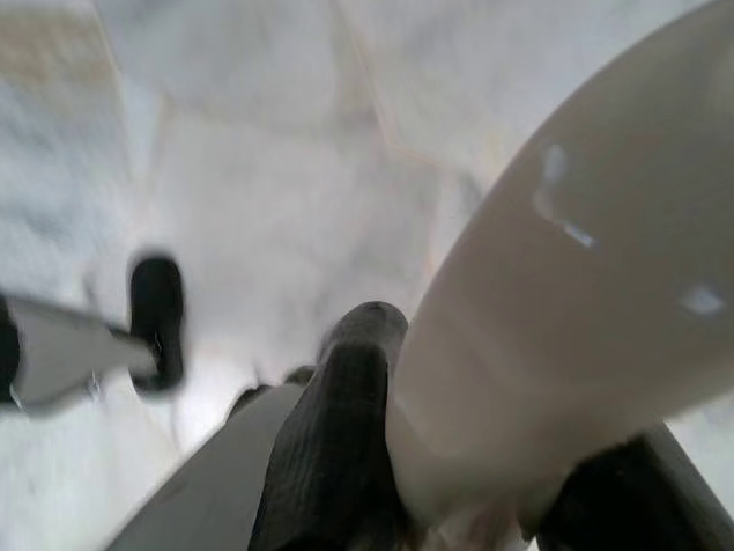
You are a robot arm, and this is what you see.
Q1. Point (247,237) is it farther from camera than point (653,337)?
A1. yes

Q2. If I'm looking through this camera, how far away is point (341,22), in centimetres? Say it as you would aloud.
A2. sixty centimetres

Q3. What is the depth value of point (47,131), in centimetres? Say it as you would aloud.
A3. sixty-two centimetres

Q4. Checking: how far is point (345,213) from my camera right now, in centimetres? Say it as you would aloud.
A4. sixty-two centimetres

